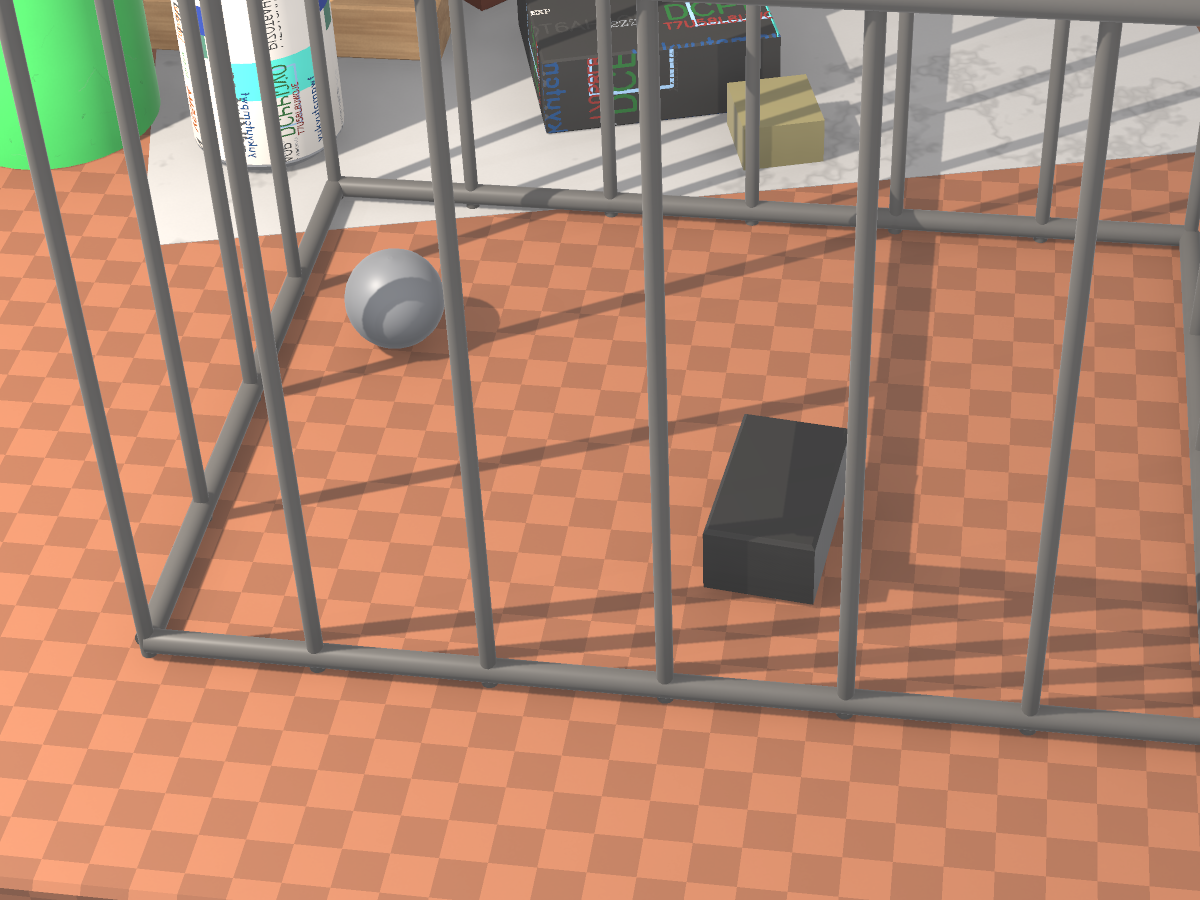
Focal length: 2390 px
Question: If you stretched a string from the ball at (394,298) straight to the point at (234,248), how long would it be (cm)? Leave out the unit.
Answer: 5.6

Question: depth of the ball at (394,298)
Measure in cm. Leave out the unit.
Answer: 72.9

Question: What's the z-distance of the point at (379,364) from the camera (cm)? Leave out the unit.
Answer: 74.5

Question: Between the block at (776,509) and the point at (706,7), what's the distance (cm)? Leave out the unit.
Answer: 25.7

Question: If you measured straight from the point at (940,217) to the point at (801,96) with a ruler, what would you get (cm)? Leave out the unit.
Answer: 7.4

Question: Is the point at (706,7) nearer the camera than the block at (776,509) is? Return a boolean.
Answer: False

Question: From this vantage point, how far off is the point at (940,217) (cm)? Leave out the unit.
Answer: 78.1

Question: What is the depth value of the point at (729,173) (cm)? Leave out the unit.
Answer: 81.7

